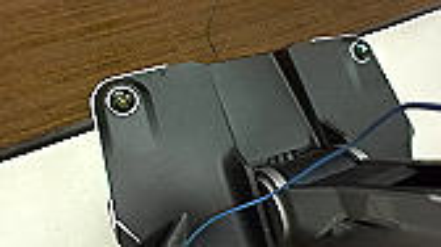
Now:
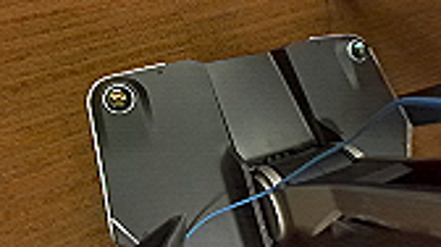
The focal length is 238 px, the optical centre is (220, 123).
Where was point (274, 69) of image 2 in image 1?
[277, 71]
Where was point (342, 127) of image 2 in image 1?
[345, 129]
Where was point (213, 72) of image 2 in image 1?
[216, 73]
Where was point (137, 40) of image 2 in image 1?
[139, 41]
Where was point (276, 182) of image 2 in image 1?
[281, 185]
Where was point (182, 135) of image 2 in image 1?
[185, 136]
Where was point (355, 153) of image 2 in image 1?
[360, 156]
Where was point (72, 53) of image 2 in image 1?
[74, 54]
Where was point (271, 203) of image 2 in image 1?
[276, 206]
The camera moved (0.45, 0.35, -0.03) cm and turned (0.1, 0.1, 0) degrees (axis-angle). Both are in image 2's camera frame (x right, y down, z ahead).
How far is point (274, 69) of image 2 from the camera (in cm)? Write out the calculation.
Match in image 1: (277, 71)
Lens distortion: small
Corrected for the turn = (277, 71) rotated by (-0.1, -0.1, 0) degrees = (277, 71)
Disparity in x = 277 - 274 = 3 px, too small to triangulate
Estimated depth ≈ 55.5 cm
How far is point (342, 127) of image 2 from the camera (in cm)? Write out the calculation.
Match in image 1: (345, 129)
Lens distortion: small
Corrected for the turn = (345, 129) rotated by (-0.1, -0.1, 0) degrees = (344, 129)
Disparity in x = 344 - 342 = 2 px, too small to triangulate
Estimated depth ≈ 50.4 cm
